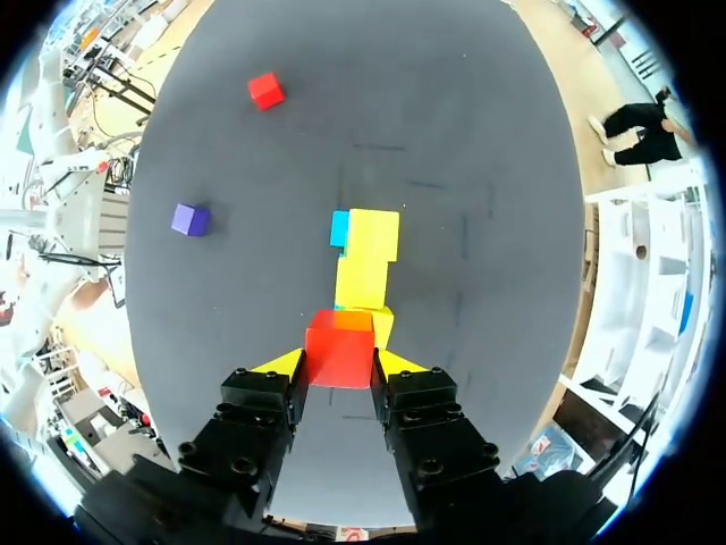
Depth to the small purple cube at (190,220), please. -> Roughly 0.209 m from the viewpoint.
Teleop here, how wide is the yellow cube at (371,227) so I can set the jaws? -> 0.029 m, roughly.
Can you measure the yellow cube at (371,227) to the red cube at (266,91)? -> Roughly 0.202 m in a straight line.
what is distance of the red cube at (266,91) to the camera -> Its depth is about 0.199 m.
